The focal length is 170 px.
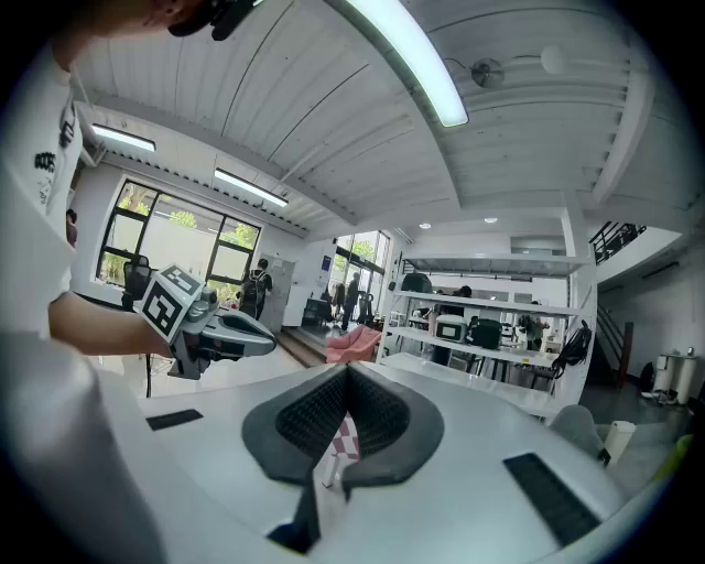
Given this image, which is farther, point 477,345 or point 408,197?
point 408,197

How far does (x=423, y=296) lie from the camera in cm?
159.3

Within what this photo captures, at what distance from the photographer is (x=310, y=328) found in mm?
4231

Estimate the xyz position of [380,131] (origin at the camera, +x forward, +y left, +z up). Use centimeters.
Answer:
(131.4, -29.0, 145.2)

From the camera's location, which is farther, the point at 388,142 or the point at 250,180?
the point at 250,180

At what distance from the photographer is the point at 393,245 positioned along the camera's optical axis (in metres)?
6.467

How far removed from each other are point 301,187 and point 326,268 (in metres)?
3.141

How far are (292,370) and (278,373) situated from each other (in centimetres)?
25.3

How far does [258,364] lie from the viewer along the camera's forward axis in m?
2.229

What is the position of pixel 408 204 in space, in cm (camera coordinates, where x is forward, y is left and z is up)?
(247.5, -91.6, 120.1)

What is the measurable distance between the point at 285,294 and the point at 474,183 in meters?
4.147

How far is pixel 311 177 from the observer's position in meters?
2.241

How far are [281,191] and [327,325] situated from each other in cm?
399.9

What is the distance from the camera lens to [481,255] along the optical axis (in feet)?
4.246

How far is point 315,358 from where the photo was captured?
2705mm

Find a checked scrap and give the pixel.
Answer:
(344, 438)

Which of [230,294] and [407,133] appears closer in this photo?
[407,133]

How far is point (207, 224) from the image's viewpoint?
9.852 feet
